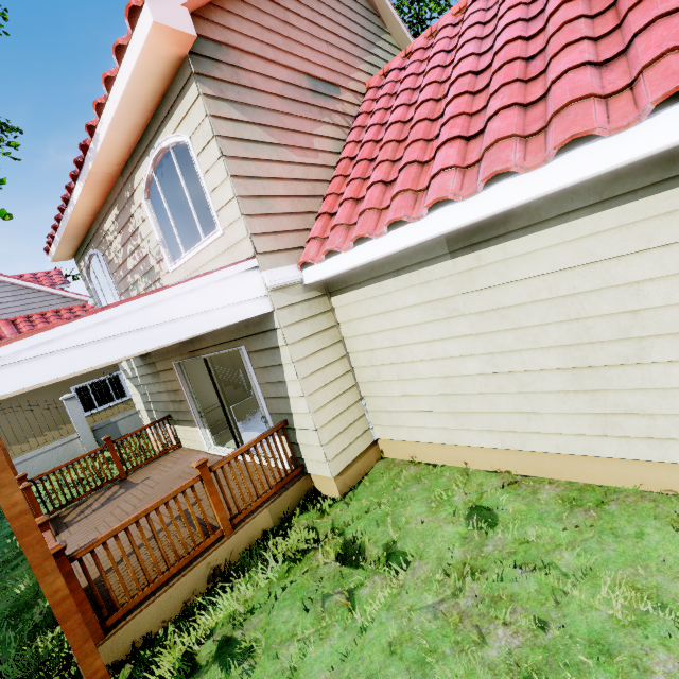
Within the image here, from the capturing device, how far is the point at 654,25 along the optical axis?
8.16 ft

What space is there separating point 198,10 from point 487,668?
723 cm

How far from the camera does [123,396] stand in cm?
1614

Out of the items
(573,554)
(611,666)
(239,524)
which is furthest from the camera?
(239,524)

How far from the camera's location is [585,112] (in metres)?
2.53

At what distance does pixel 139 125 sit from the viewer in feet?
16.6

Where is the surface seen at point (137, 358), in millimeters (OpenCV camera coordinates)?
(-5190, 477, 8719)

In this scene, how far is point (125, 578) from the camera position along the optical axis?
405cm

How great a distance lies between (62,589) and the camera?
2744mm

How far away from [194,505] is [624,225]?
636cm

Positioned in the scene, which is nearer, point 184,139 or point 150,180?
point 184,139

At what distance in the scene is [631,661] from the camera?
2174 millimetres

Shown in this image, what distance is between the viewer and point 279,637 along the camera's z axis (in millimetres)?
3082

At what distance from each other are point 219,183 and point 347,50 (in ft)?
14.5

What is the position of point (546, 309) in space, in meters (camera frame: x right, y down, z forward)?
(2.10, -0.31, 3.44)

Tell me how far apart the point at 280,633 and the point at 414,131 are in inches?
223

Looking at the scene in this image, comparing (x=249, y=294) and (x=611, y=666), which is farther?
(x=249, y=294)

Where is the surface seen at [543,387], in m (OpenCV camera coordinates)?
(2.22, 0.52, 3.68)

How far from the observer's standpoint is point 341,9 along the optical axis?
6551mm

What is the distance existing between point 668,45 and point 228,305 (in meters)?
4.28

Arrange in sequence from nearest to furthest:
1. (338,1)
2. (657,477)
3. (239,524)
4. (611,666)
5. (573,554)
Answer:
(611,666) < (573,554) < (657,477) < (239,524) < (338,1)

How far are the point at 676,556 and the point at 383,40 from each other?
9893 millimetres

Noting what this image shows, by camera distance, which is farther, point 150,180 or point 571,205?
point 150,180
